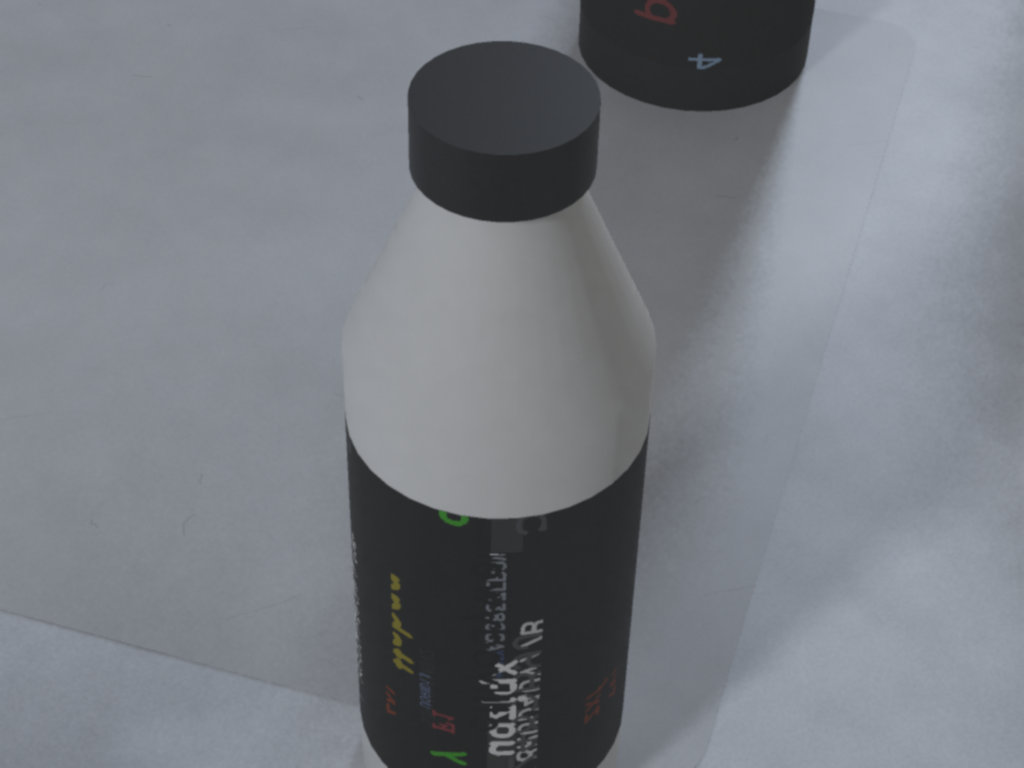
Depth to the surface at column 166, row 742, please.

0.431 m

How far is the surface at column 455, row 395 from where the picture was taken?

0.330 m

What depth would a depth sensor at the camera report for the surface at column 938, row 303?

0.537 m

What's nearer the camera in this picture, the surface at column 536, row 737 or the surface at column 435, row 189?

the surface at column 435, row 189

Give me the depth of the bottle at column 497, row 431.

0.331 m

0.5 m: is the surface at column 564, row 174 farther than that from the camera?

no

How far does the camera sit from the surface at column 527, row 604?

0.360 m

